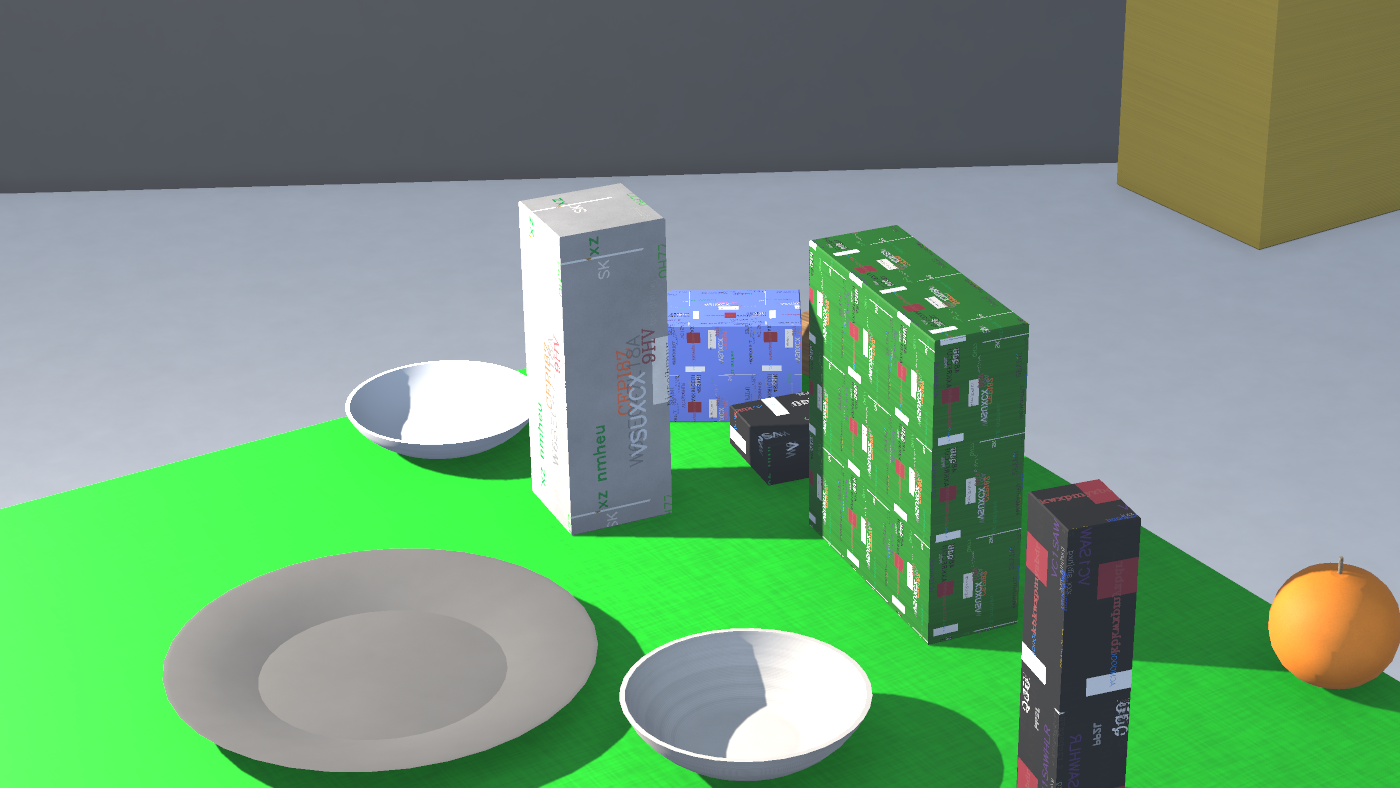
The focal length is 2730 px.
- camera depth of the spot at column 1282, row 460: 12.4 feet
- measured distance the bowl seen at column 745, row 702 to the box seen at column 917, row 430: 0.6 feet
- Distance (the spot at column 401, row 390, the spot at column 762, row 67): 9.5 feet
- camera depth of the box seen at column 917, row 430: 5.1 feet
